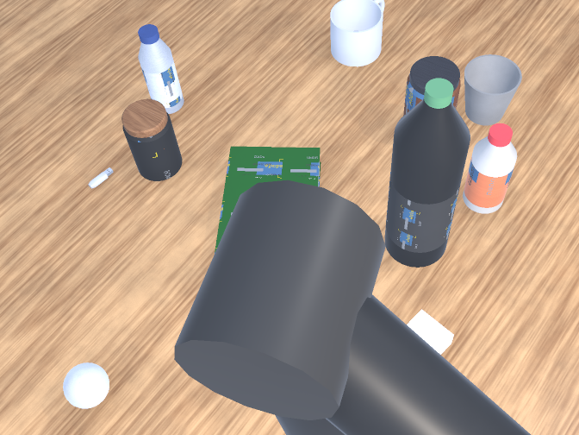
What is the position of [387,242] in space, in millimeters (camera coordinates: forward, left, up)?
(1022, -138, -36)

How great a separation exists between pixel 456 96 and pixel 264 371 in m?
0.74

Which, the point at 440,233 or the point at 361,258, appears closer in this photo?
the point at 361,258

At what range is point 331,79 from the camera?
4.024 ft

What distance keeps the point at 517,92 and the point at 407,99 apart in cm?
22.8

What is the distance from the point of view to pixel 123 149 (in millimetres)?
1169

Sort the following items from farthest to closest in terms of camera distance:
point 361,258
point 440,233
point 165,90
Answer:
point 165,90 > point 440,233 > point 361,258

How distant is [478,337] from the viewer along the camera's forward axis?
0.95 meters

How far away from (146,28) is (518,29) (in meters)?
0.64

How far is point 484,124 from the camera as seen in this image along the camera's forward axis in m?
1.15

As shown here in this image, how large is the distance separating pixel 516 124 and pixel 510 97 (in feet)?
0.23

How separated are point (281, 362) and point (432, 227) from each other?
0.59 meters

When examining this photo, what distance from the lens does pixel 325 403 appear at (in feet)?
1.35

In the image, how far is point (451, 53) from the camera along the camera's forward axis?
124.3cm

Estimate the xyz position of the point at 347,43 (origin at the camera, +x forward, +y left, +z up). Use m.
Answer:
(1.201, -0.096, 0.287)

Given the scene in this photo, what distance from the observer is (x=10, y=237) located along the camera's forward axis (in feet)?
3.57

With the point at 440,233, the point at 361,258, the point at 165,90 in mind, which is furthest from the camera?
the point at 165,90

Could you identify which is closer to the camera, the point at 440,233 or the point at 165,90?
the point at 440,233

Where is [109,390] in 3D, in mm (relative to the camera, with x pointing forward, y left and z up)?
(944, 234, -225)

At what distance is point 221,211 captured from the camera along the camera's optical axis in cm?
104.8

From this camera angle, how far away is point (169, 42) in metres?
1.30

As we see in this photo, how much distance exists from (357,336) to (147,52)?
79.5 centimetres
